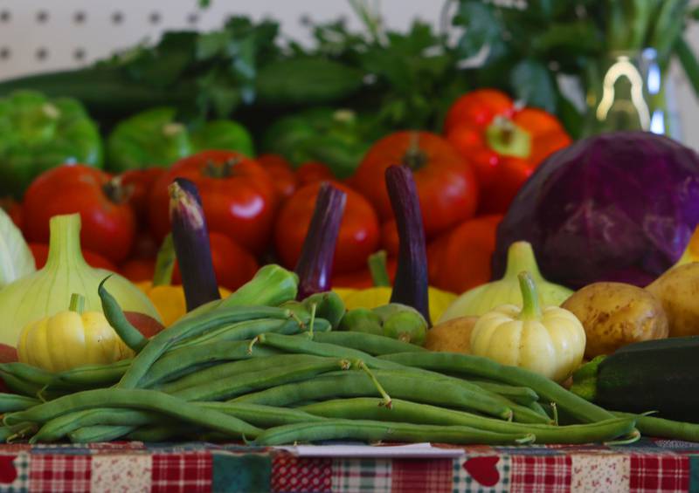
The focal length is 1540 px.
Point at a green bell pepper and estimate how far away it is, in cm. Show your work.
Location: (169, 140)
Edges: (107, 145), (248, 134)
Size in the image = sqrt((248 - 107)**2 + (145 - 134)**2) = 141 px
Physical size ~ 10.6 cm
Distance from the camera = focal length * physical size / size in the image = 1540 * 10.6 / 141 = 115.8 cm
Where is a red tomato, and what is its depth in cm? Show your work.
Location: (222, 196)
Edges: (157, 181), (273, 209)
Size in the image = sqrt((273 - 157)**2 + (209 - 181)**2) = 119 px
Physical size ~ 7.8 cm
Distance from the camera = focal length * physical size / size in the image = 1540 * 7.8 / 119 = 100.9 cm
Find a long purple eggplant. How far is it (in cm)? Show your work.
Location: (409, 241)
Edges: (400, 166), (430, 325)
Size in the image = sqrt((430 - 400)**2 + (325 - 166)**2) = 162 px
Physical size ~ 8.1 cm
Distance from the camera = focal length * physical size / size in the image = 1540 * 8.1 / 162 = 77.0 cm
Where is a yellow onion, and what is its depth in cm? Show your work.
Location: (508, 287)
Edges: (439, 320), (541, 275)
Size in the image = sqrt((541 - 439)**2 + (320 - 275)**2) = 111 px
Physical size ~ 5.7 cm
Distance from the camera = focal length * physical size / size in the image = 1540 * 5.7 / 111 = 79.1 cm
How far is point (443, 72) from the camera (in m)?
1.174
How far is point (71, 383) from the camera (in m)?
0.638
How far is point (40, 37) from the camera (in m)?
1.394
